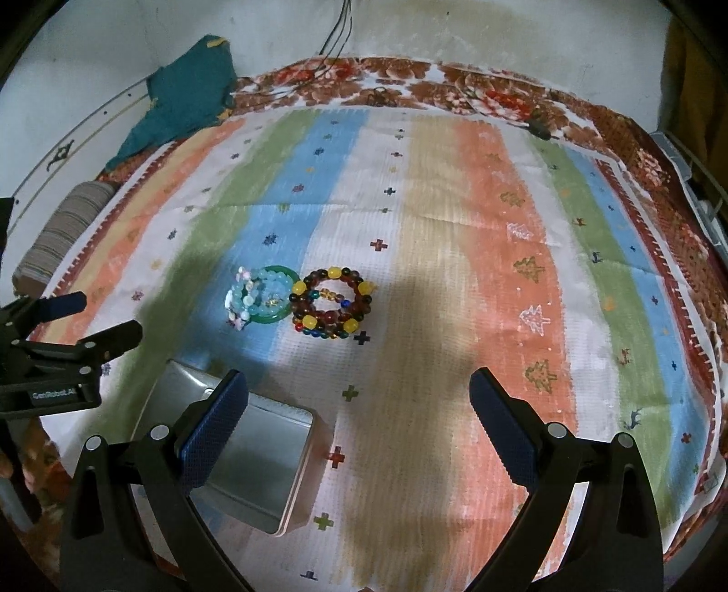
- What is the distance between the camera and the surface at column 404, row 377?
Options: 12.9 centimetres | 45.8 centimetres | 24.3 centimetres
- 24.3 centimetres
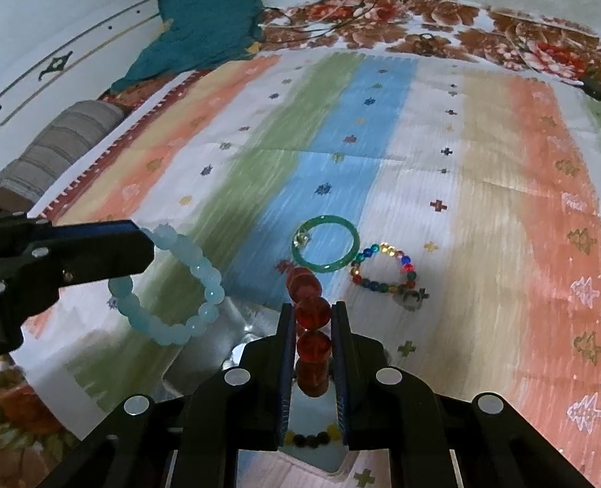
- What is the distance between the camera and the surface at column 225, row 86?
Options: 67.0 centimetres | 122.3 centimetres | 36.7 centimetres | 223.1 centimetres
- 67.0 centimetres
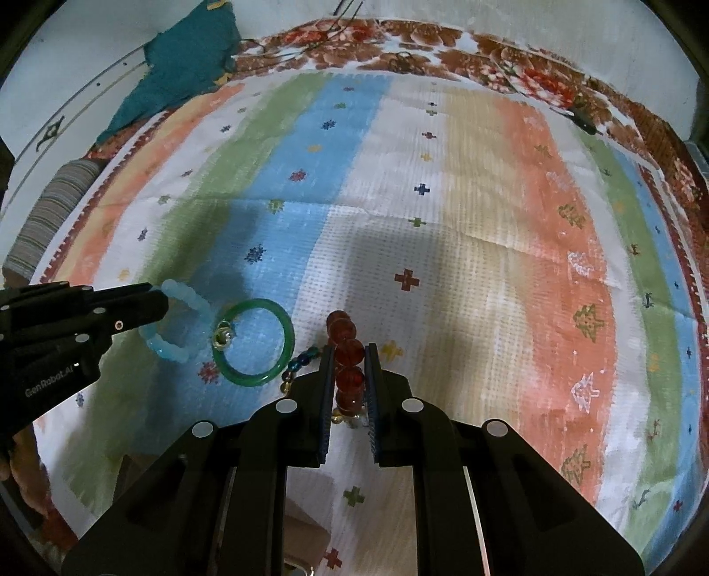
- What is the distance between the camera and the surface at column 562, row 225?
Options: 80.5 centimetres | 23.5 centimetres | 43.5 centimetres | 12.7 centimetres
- 23.5 centimetres
